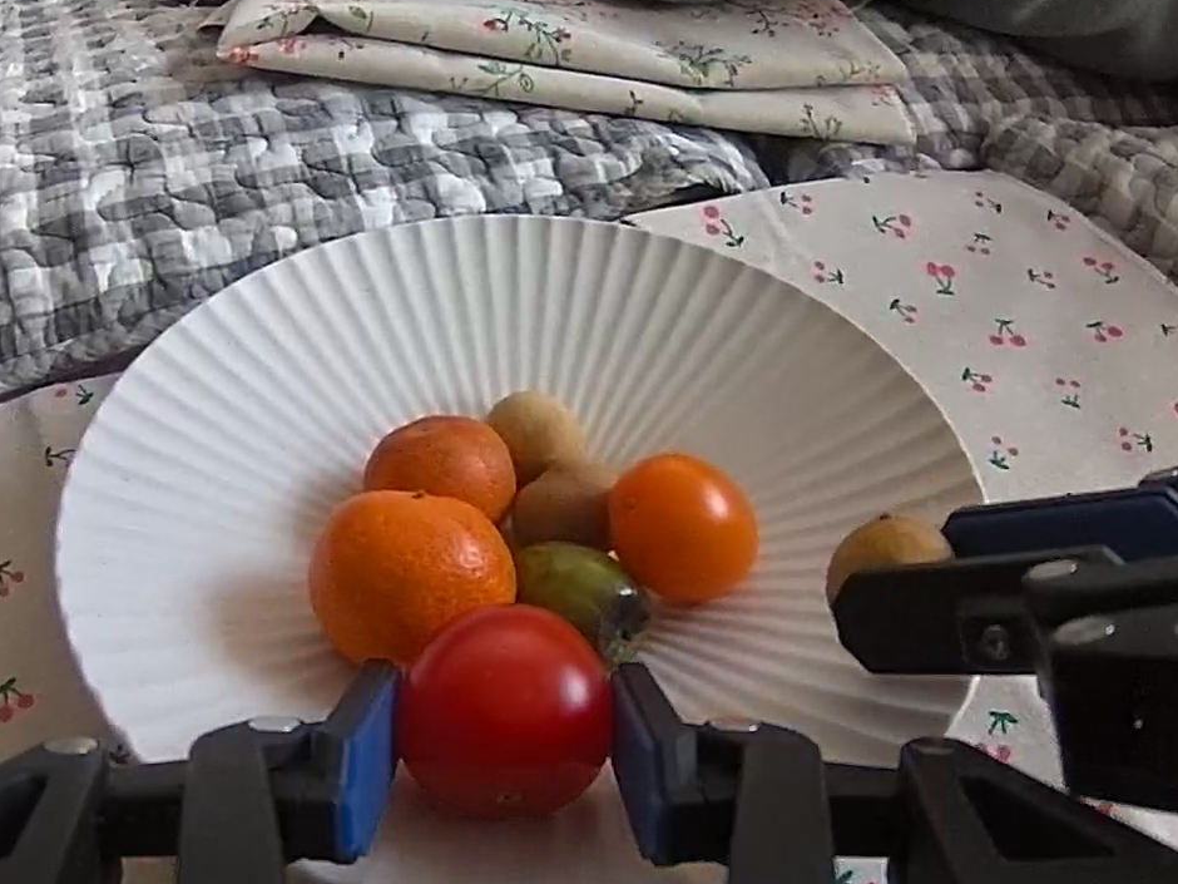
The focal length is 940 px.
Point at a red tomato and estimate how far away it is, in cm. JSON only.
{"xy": [505, 709], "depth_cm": 13.7}
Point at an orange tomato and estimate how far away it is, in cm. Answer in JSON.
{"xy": [682, 527], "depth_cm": 20.4}
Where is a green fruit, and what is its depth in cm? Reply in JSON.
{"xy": [575, 583], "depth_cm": 20.1}
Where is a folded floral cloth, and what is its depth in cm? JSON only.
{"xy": [582, 48], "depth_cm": 35.8}
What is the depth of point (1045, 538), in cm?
15.2
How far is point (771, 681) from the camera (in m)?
0.195
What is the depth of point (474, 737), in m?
0.137
